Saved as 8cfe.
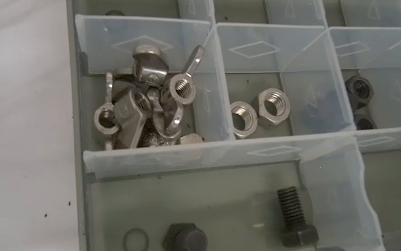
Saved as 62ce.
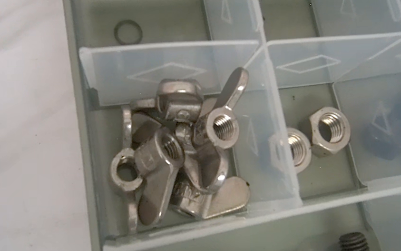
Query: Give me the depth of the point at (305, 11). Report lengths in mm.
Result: 214
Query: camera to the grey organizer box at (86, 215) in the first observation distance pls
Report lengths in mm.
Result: 144
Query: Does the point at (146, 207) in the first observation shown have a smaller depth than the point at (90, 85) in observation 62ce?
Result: No.
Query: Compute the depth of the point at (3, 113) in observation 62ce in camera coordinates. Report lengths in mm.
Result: 157
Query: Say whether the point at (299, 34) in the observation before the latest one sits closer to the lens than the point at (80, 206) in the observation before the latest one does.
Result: No.
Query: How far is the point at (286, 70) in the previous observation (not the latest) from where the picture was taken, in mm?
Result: 241
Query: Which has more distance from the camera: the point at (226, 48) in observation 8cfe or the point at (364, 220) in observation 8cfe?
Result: point at (226, 48) in observation 8cfe
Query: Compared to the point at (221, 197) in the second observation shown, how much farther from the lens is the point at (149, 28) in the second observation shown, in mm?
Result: 30
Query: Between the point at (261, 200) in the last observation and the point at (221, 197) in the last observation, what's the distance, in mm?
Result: 20
